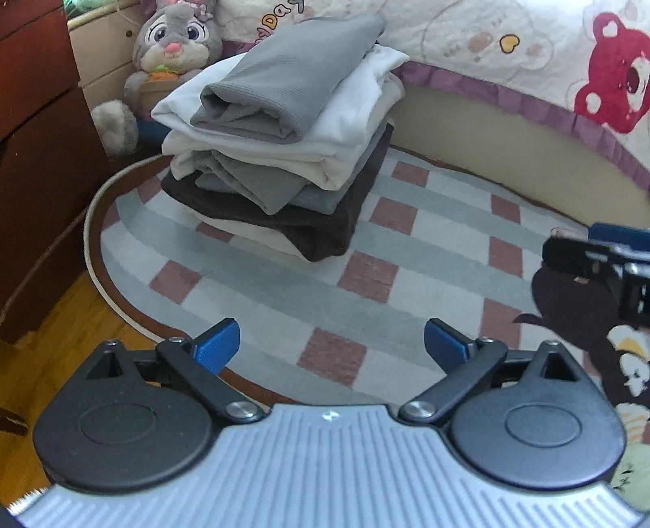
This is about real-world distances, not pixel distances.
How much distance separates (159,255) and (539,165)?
71.1 centimetres

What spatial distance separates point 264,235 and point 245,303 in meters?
0.097

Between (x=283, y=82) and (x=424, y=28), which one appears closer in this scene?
(x=283, y=82)

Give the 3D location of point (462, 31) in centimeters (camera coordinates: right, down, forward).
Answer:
(22.8, -38.3, 37.8)

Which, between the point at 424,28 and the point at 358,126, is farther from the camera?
the point at 424,28

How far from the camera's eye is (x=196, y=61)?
49.4cm

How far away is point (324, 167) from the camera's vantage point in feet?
0.940

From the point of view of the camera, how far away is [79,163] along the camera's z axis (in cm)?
32.3

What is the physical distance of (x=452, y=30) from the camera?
0.384 meters

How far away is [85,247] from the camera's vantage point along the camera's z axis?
341 mm

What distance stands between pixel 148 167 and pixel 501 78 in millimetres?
668

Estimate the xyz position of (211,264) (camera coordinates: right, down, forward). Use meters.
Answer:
(-0.164, 0.013, 0.405)

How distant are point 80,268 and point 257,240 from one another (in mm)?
317

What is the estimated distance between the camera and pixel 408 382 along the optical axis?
0.319 metres

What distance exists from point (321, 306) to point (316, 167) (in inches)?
6.79

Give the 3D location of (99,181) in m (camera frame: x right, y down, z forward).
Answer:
(-0.367, -0.117, 0.374)

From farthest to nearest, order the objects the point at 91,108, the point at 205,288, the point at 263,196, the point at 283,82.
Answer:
the point at 91,108
the point at 205,288
the point at 263,196
the point at 283,82

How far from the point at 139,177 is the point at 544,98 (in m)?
0.745

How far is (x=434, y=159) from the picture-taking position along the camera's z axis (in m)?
0.602

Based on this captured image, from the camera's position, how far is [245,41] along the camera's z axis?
0.539m

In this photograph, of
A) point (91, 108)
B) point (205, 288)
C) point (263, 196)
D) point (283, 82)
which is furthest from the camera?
point (91, 108)

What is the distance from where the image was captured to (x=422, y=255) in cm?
44.0

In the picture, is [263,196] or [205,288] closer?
[263,196]
